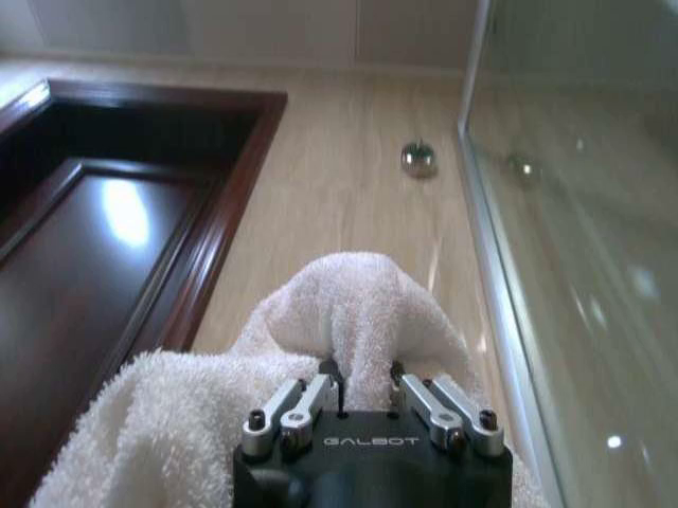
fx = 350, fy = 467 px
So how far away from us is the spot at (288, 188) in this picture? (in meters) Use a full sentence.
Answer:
In this image, the depth of the spot at (288, 188) is roughly 0.830 meters.
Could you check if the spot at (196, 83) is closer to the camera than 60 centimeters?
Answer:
nope
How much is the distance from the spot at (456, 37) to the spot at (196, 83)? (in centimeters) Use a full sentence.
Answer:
As the crow flies, the spot at (456, 37) to the spot at (196, 83) is 90.7 centimeters.
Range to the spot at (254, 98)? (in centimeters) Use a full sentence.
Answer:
Relative to the camera, the spot at (254, 98) sits at a depth of 107.1 centimeters.
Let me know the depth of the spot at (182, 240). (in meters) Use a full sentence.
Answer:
Seen from the camera, the spot at (182, 240) lies at a depth of 0.864 meters.
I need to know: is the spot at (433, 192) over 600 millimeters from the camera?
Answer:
yep
